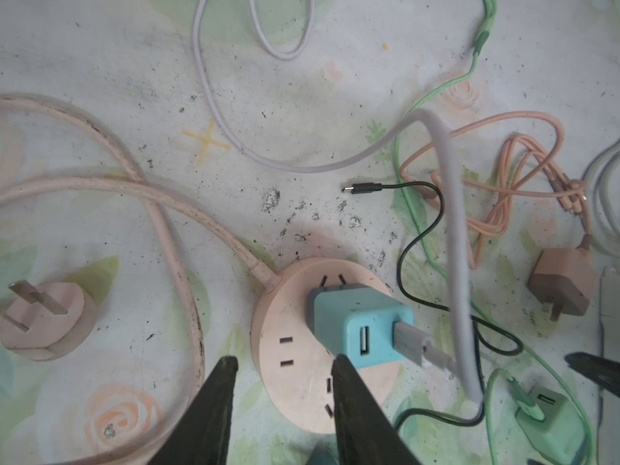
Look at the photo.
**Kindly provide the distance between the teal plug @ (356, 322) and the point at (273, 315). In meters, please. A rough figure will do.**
0.06 meters

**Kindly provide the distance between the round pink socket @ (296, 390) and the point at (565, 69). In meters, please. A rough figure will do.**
0.43 meters

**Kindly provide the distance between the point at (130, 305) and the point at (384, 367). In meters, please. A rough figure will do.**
0.17 meters

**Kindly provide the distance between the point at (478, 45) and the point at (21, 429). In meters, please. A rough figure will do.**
0.44 meters

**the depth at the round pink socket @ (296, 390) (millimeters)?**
161 millimeters

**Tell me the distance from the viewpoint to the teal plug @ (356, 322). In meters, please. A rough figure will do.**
0.12 meters

